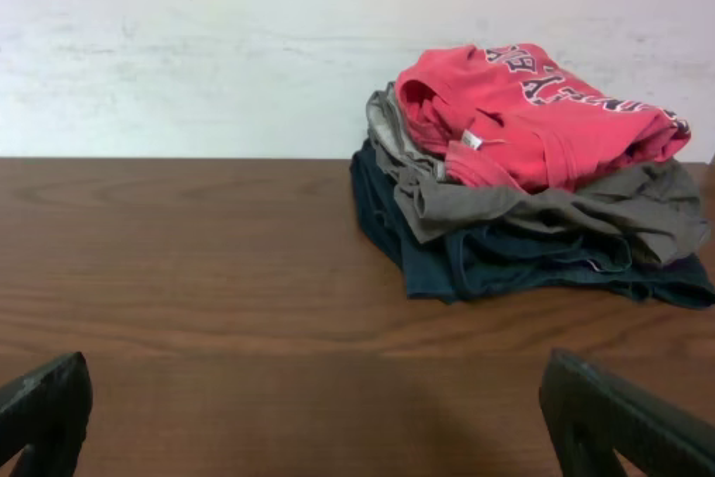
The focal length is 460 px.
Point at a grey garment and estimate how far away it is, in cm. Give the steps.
Pixel: (641, 204)
Edge pixels: (395, 202), (700, 213)
Span in the image = √((700 − 395)² + (213 − 202)²) = 305 px
Actual span ≈ 24.9 cm
Distance = focal length × actual span ÷ span in the image = 460 × 24.9 ÷ 305 = 37.6 cm
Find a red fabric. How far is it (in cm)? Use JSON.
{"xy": [562, 132], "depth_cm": 33.8}
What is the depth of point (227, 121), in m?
0.595
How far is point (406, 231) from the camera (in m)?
0.384
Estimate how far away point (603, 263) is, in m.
0.358
